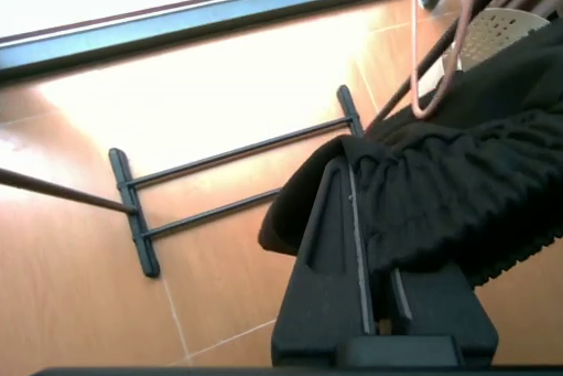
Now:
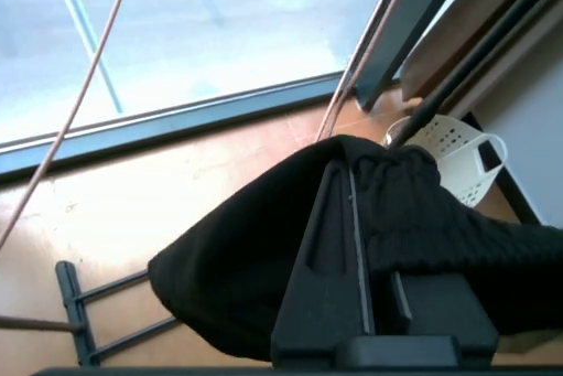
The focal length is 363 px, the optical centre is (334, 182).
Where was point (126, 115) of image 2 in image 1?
[166, 3]
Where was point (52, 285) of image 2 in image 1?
[106, 168]
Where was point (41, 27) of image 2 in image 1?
out of view
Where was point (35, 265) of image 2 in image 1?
[92, 149]
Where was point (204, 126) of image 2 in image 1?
[249, 17]
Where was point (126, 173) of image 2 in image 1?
[171, 65]
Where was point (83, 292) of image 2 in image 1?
[135, 178]
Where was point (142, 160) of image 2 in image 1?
[187, 52]
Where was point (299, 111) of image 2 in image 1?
[352, 6]
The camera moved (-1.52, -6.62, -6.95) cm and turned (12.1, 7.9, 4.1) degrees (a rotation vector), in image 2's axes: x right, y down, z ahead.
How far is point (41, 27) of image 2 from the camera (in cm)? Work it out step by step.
Match in image 1: out of view, so can't triangulate
Depth ≈ 94.0 cm
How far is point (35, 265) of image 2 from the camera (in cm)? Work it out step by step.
Match in image 1: (92, 149)
Lens distortion: small
With the camera's turn undone = (92, 149) rotated by (-12.1, -7.9, -4.1) degrees = (10, 248)
Shift in x = 10 - 35 = -25 px
Pixels from centre = 10 - 334 = -324 px
Depth = (focal length · move right - pixels from centre · move ahead) / shift = (363 · (-1.52) - (-324) · (-6.95)) / (-25) = (-551.76 - 2251.8) / (-25) = -2803.56 / (-25) = 112.1 cm
